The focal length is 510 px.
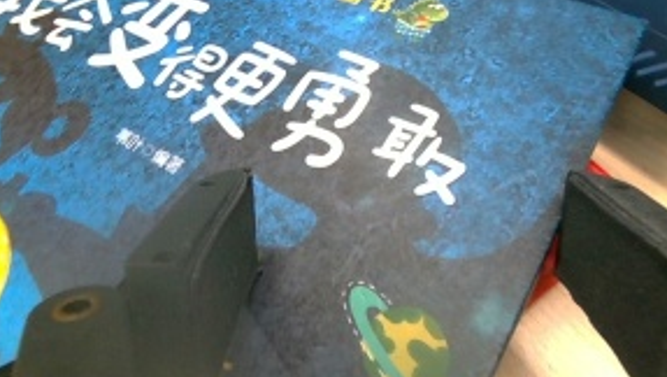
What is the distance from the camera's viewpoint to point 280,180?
0.10m

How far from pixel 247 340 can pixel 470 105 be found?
2.55 inches

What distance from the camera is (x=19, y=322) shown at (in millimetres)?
99

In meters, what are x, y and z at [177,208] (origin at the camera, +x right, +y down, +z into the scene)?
(-0.024, 0.003, 0.079)

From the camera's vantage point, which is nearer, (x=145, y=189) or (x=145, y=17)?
(x=145, y=189)

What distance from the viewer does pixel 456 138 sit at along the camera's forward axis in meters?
0.10

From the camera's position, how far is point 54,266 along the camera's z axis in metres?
0.10

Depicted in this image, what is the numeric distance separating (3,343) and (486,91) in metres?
0.11

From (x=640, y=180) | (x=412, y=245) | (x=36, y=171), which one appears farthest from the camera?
(x=640, y=180)

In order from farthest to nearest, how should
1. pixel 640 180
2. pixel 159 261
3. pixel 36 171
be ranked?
1. pixel 640 180
2. pixel 36 171
3. pixel 159 261

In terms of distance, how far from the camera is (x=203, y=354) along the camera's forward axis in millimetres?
70

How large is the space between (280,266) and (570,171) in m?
0.06

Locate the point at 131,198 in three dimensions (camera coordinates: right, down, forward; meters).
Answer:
(-0.042, 0.002, 0.107)

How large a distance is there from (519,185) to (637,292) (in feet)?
0.10

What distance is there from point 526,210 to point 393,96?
39 millimetres

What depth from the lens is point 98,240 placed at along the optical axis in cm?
10.3

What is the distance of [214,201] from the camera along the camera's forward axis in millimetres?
81

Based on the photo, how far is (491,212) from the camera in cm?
9.3

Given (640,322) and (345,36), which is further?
(345,36)

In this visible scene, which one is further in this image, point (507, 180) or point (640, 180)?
point (640, 180)

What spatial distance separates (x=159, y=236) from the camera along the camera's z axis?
0.07 meters

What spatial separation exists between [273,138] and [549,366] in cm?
9.4

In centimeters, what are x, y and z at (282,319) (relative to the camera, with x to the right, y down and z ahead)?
(-0.9, 2.3, 8.9)
